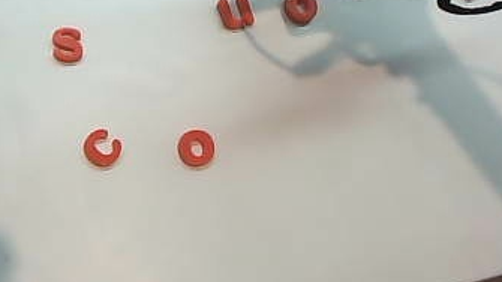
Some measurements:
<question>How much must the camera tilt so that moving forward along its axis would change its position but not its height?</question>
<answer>68°.</answer>
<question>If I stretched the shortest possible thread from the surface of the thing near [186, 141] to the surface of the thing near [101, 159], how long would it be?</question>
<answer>0.04m.</answer>
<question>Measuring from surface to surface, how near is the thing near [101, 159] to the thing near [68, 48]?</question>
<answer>0.05m.</answer>
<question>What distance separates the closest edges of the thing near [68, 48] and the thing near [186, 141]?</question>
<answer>0.09m.</answer>
